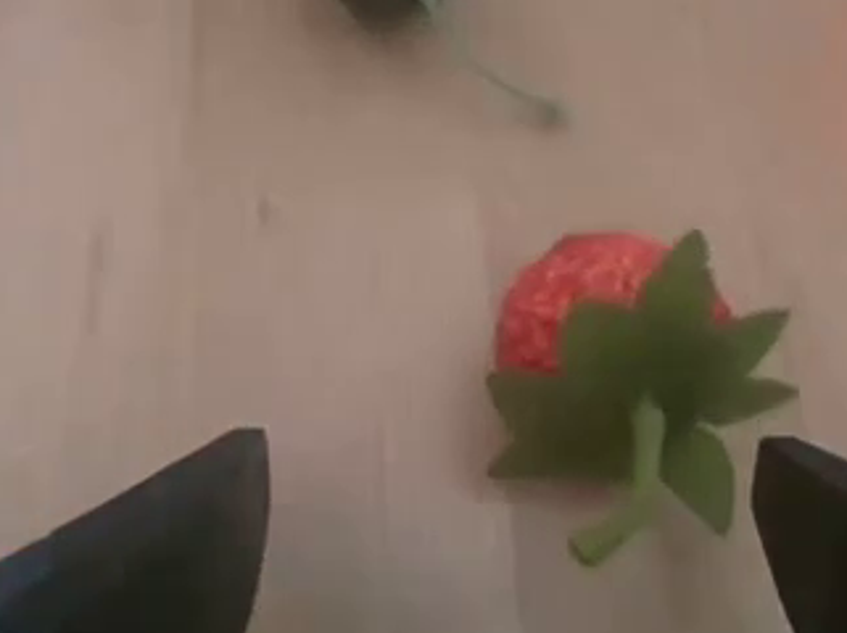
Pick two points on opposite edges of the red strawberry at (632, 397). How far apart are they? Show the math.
Actual span ≈ 4.0 cm
Endpoints: (495, 402), (795, 393)
Apparent span = √((795 - 495)² + (402 - 393)²) = 300 px
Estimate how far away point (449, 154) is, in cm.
14.5
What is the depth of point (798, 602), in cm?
9.7
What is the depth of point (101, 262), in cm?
12.6
